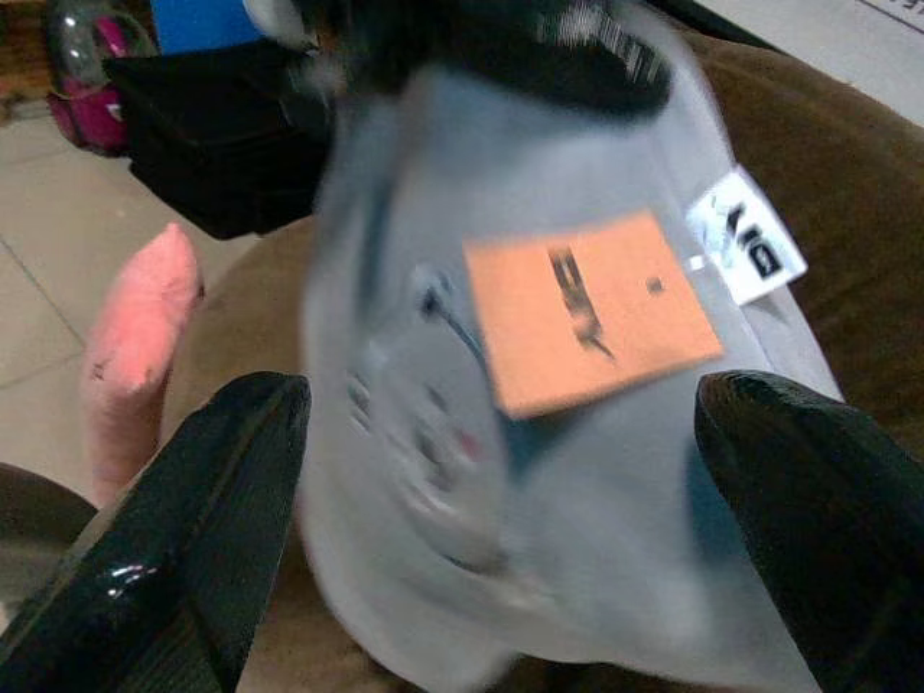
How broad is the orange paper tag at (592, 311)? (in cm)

Roughly 4.8 centimeters.

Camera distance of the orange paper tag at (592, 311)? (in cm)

13.4 centimeters.

